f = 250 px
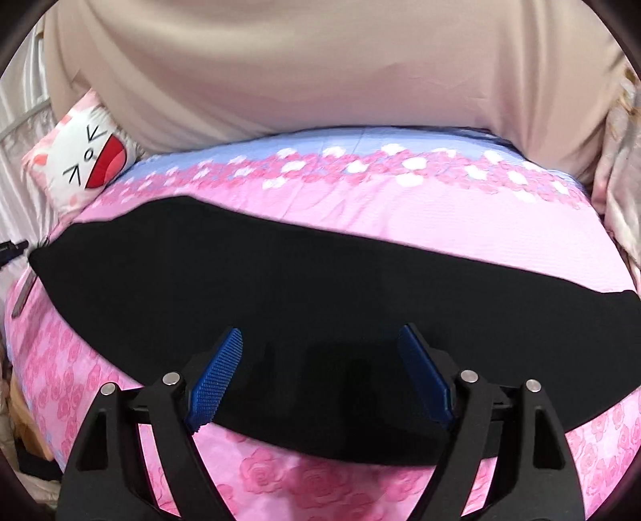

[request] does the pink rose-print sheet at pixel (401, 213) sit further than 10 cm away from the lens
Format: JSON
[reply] {"answer": true}
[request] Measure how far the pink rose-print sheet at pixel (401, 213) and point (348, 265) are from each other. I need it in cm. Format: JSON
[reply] {"answer_cm": 10.3}
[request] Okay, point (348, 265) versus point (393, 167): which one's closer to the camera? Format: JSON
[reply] {"answer": "point (348, 265)"}
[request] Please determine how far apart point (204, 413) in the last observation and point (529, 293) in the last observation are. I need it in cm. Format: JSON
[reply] {"answer_cm": 23.4}
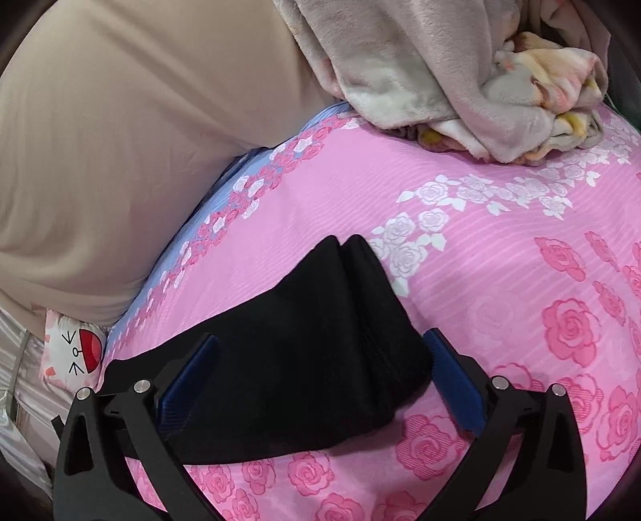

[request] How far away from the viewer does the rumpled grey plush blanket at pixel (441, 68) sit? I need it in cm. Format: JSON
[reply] {"answer_cm": 12.9}
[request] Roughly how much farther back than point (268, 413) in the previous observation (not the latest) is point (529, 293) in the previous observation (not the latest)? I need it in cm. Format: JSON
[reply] {"answer_cm": 2.4}
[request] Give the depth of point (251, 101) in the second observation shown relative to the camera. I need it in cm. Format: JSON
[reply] {"answer_cm": 32.8}
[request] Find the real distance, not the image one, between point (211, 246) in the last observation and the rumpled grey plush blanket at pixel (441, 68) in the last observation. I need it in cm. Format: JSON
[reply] {"answer_cm": 37.9}
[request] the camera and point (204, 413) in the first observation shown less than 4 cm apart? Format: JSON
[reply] {"answer": false}
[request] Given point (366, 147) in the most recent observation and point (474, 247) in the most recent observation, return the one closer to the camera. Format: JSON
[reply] {"answer": "point (474, 247) in the most recent observation"}
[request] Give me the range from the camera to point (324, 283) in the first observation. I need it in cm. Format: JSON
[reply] {"answer_cm": 18.8}
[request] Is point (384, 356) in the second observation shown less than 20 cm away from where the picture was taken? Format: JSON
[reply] {"answer": true}
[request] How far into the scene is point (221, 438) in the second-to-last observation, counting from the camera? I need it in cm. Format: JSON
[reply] {"answer_cm": 11.8}
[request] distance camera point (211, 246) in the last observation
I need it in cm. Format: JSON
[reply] {"answer_cm": 36.9}
